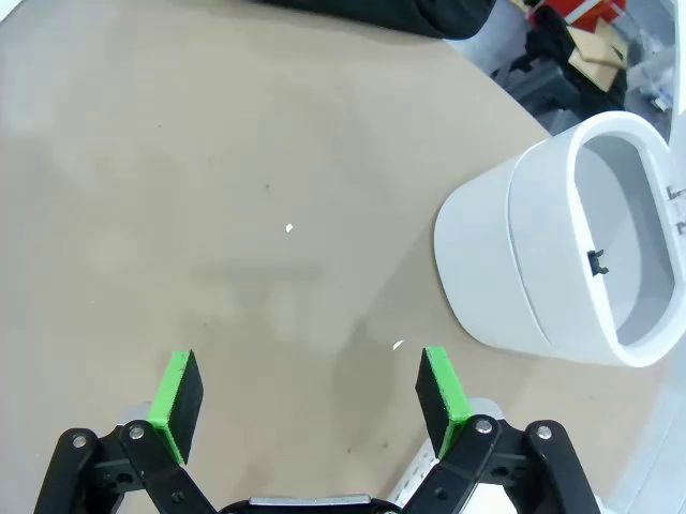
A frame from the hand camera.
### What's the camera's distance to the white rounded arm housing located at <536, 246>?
17.0 cm

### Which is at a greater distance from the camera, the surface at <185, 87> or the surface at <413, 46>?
the surface at <413, 46>

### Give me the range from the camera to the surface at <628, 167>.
19.6 cm

